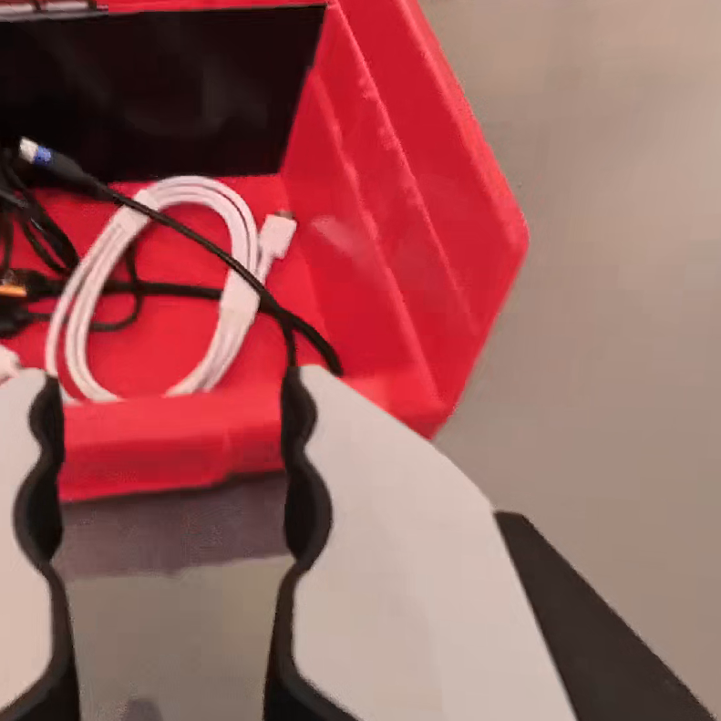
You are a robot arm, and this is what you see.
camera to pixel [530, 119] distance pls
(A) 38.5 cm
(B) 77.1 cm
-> A
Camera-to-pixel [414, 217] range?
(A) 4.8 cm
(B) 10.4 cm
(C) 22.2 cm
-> C
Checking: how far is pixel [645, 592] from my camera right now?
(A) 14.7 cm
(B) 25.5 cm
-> B
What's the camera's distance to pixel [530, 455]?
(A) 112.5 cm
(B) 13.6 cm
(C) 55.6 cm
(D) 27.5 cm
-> D
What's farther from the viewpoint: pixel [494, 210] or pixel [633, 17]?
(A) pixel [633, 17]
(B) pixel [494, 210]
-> A
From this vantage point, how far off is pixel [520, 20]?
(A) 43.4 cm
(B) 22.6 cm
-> A
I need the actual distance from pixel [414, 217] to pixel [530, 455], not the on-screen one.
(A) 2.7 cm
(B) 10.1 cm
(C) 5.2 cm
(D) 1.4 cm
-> B
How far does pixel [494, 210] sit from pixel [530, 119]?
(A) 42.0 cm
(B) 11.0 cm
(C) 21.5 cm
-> C
